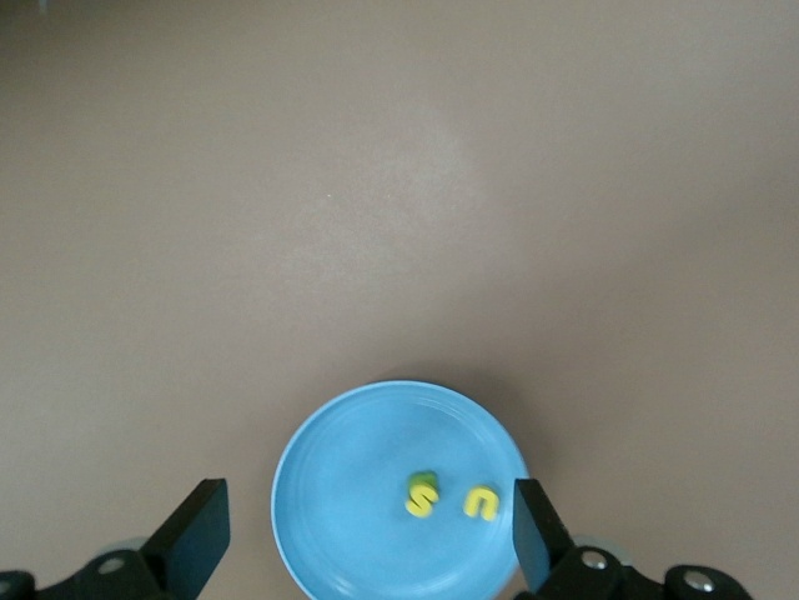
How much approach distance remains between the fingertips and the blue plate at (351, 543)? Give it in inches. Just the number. 8.3
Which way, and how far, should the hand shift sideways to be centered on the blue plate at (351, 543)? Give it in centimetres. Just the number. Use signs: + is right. -3.2
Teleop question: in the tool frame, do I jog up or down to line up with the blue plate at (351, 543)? down
